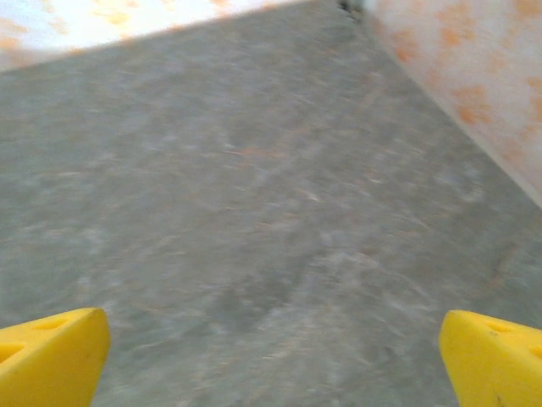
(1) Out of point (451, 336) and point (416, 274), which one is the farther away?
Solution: point (416, 274)
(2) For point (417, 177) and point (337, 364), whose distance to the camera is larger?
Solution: point (417, 177)
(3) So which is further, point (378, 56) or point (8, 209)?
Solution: point (378, 56)
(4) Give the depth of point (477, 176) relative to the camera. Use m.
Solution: 0.289
